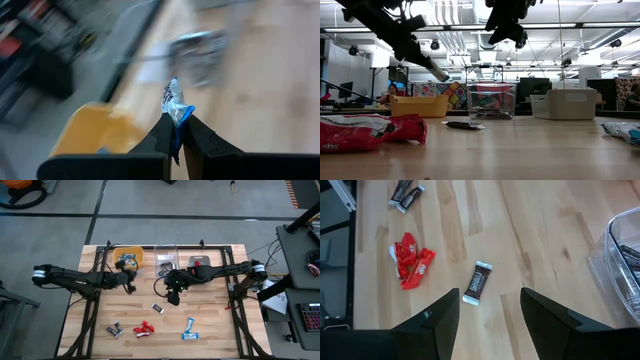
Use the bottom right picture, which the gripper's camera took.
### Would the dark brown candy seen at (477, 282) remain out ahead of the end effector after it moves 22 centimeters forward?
No

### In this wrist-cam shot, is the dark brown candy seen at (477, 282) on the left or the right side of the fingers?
left

